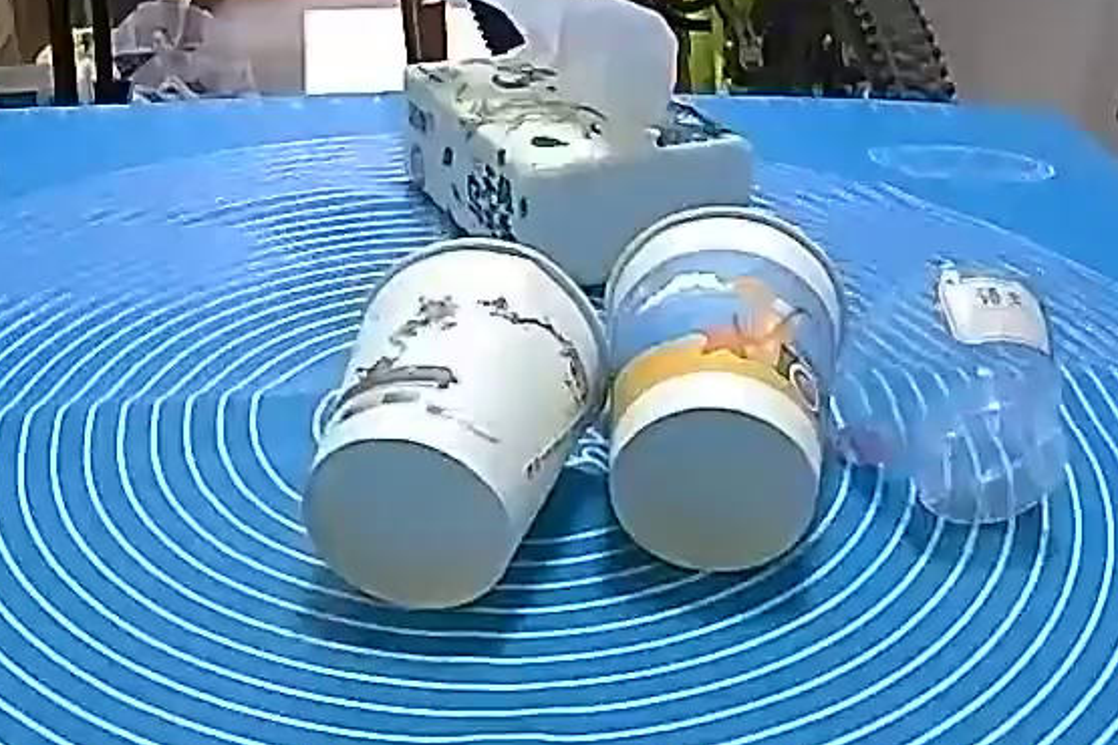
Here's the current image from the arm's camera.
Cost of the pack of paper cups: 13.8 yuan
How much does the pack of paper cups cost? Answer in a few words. 13.8 yuan
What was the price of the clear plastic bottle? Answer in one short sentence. I can't tell its price from the photo.
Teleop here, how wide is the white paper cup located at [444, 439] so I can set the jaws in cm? 5.7 cm.
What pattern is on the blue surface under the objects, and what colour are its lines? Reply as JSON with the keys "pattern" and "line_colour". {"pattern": "concentric rings", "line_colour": "white"}
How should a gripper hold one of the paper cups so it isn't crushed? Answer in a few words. Gently, with a light grip
